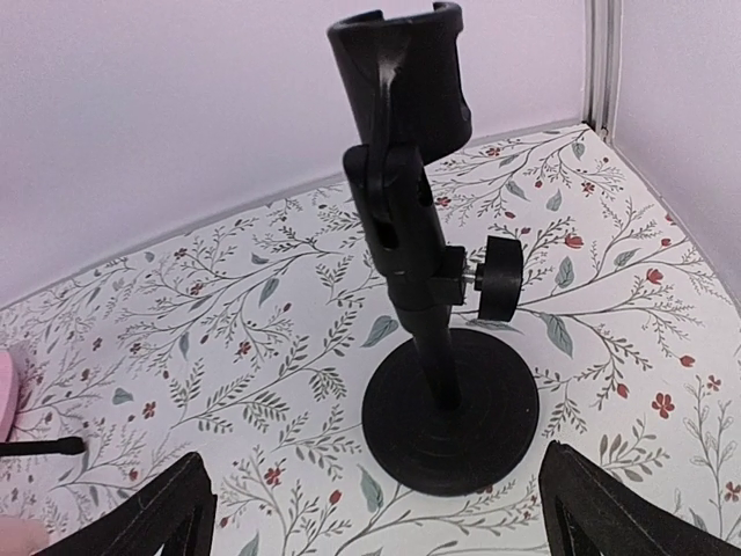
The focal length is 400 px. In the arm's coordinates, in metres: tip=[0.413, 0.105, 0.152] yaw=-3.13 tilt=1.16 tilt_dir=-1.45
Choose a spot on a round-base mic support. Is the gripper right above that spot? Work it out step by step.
Round-base mic support: pixel (446, 394)
Where the gripper would land: (439, 518)
Error right in the picture ≈ 0.013 m
Error up in the picture ≈ 0.064 m
Picture right, in the arm's axes = (cos(yaw), sin(yaw)) = (cos(-3.13), sin(-3.13)) = (-1.000, -0.012)
Picture up, in the arm's axes = (-sin(yaw), cos(yaw)) = (0.012, -1.000)
Move = error right × picture right + error up × picture up = 0.013 × (-1.000, -0.012) + 0.064 × (0.012, -1.000) = (-0.012, -0.064) m
Target = tip + move = (0.413, 0.105) + (-0.012, -0.064) = (0.401, 0.041) m
Distance to move = √((-0.012)² + (-0.064)²) = 0.065 m
Lined up (within 0.02 m)? 0.065 ≥ 0.02, so no
